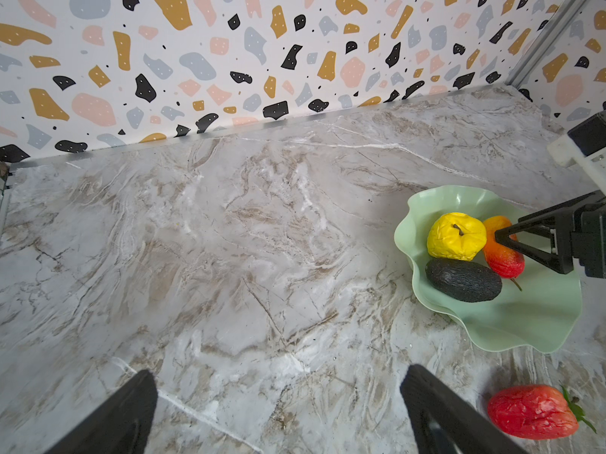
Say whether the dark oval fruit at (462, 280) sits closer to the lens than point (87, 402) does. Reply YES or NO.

NO.

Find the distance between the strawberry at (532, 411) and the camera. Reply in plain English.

The strawberry at (532, 411) is at a depth of 28.4 centimetres.

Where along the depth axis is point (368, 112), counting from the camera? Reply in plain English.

Looking through the camera, point (368, 112) is about 58.8 centimetres away.

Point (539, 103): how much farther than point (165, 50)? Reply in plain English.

The front-to-back separation from point (165, 50) back to point (539, 103) is 33.3 centimetres.

